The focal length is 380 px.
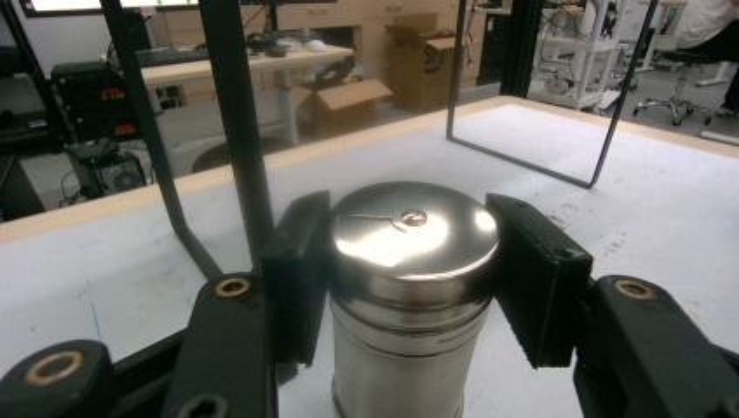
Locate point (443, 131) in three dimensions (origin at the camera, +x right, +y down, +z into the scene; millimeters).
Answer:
(107, -115, 551)

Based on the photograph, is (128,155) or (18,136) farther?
(18,136)

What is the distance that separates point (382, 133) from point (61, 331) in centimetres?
41.3

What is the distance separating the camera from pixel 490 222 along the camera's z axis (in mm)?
86

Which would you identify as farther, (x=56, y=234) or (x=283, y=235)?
(x=56, y=234)

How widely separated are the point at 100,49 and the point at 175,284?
9.340 feet

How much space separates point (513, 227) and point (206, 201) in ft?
1.152

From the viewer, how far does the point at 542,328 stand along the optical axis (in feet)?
0.239

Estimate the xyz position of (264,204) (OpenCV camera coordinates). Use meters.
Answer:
(-0.040, -0.002, 0.144)

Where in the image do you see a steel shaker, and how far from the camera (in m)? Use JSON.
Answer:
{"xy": [410, 288], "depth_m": 0.068}

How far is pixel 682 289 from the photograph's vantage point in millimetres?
266

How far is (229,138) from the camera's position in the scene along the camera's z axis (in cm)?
12.9

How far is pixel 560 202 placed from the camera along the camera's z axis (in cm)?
37.2

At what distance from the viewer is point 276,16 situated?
5.590ft

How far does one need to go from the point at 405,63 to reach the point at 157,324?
272.2 cm

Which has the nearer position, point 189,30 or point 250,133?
point 250,133

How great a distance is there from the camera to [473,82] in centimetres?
329.6

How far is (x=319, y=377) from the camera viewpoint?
0.684 feet
